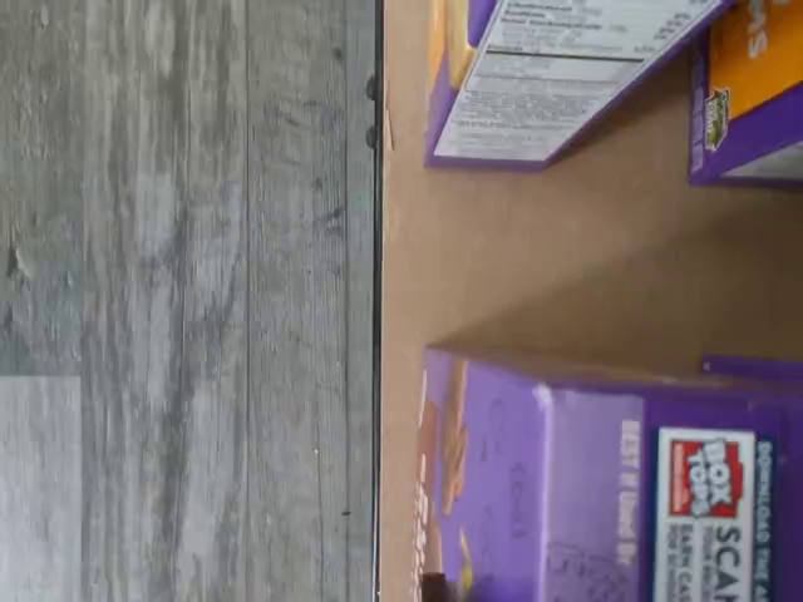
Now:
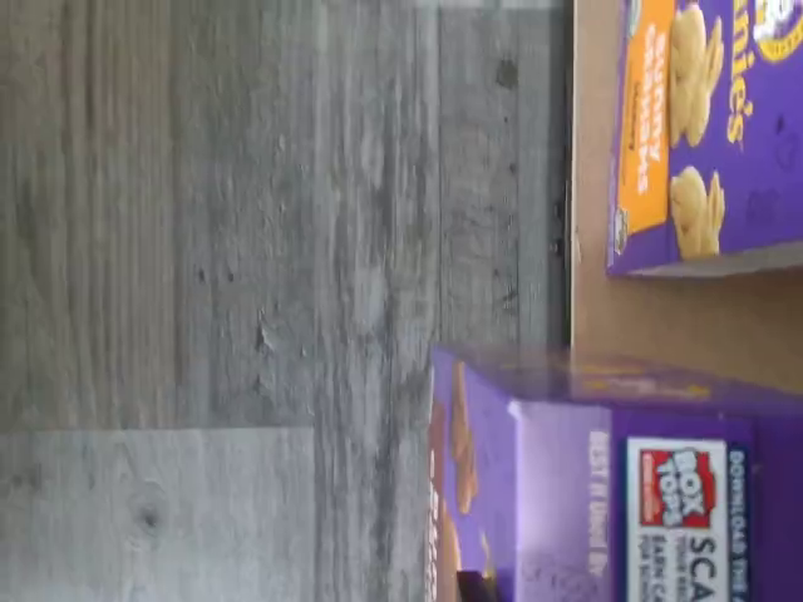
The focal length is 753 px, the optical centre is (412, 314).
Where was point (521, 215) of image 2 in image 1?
[349, 111]
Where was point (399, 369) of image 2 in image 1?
[194, 302]
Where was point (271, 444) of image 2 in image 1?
[26, 397]
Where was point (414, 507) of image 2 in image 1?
[211, 475]
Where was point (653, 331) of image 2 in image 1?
[483, 238]
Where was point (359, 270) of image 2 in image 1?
[142, 176]
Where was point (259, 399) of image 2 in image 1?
[10, 339]
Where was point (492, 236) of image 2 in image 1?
[313, 137]
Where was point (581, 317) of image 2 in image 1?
[392, 220]
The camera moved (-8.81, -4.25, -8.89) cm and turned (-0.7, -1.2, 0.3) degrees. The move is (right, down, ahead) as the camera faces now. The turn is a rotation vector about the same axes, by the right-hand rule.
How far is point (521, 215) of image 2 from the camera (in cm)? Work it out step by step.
Same point in image 1: (349, 111)
Lens distortion: small
Corrected for the turn = (349, 111) rotated by (0.7, 1.2, -0.3) degrees = (364, 102)
Shift in x = 364 − 521 = -157 px
Pixels from centre = 364 − 412 = -48 px
Depth = (focal length × move right − pixels from centre × move ahead) / shift = (753 × (-8.81) − (-48) × (-8.89)) / (-157) = (-6633.93 − 426.72) / (-157) = -7060.65 / (-157) = 45.0 cm
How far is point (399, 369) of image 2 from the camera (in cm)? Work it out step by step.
Same point in image 1: (194, 302)
Lens distortion: small
Corrected for the turn = (194, 302) rotated by (0.7, 1.2, -0.3) degrees = (211, 294)
Shift in x = 211 − 399 = -188 px
Pixels from centre = 211 − 412 = -201 px
Depth = (focal length × move right − pixels from centre × move ahead) / shift = (753 × (-8.81) − (-201) × (-8.89)) / (-188) = (-6633.93 − 1786.89) / (-188) = -8420.82 / (-188) = 44.8 cm
